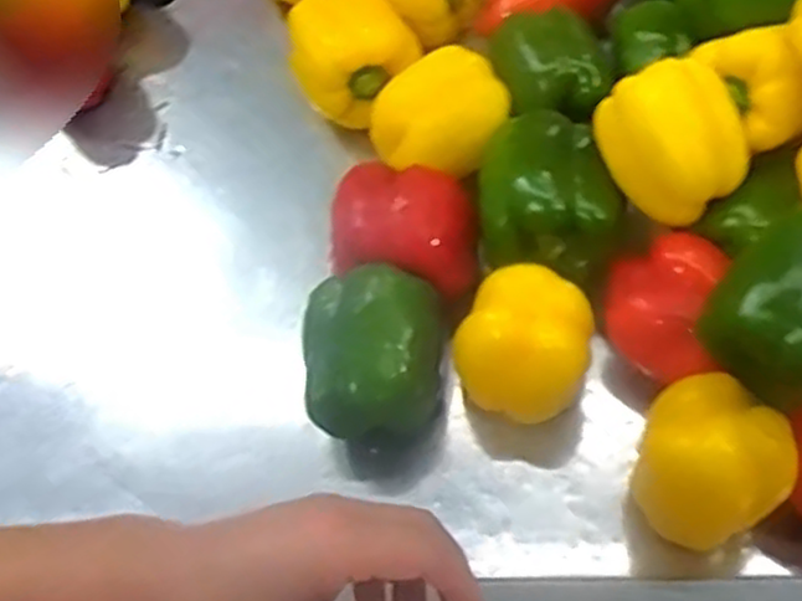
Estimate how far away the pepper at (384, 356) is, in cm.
58.5
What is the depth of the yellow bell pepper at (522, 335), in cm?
57.5
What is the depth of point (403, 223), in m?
0.580
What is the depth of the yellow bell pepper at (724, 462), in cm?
51.9
